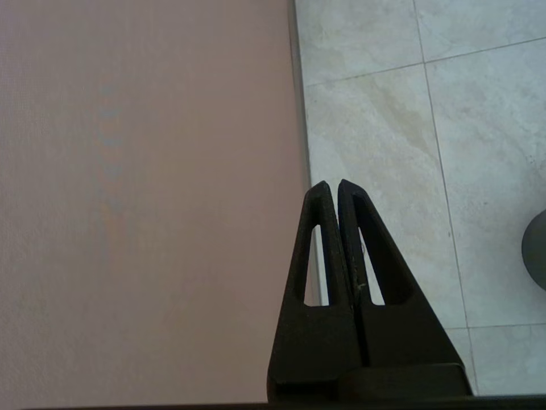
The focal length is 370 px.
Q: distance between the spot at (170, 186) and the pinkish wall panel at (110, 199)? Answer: 8 cm
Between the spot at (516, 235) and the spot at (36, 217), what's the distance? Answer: 86 cm
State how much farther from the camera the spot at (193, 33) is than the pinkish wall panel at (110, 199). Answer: Around 15 cm, I think.
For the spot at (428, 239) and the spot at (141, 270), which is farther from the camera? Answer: It would be the spot at (428, 239).
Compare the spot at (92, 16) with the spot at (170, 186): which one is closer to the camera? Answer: The spot at (92, 16) is closer to the camera.
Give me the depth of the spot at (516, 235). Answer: I'd estimate 76 cm.
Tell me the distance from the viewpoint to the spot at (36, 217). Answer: Roughly 24 cm from the viewpoint.
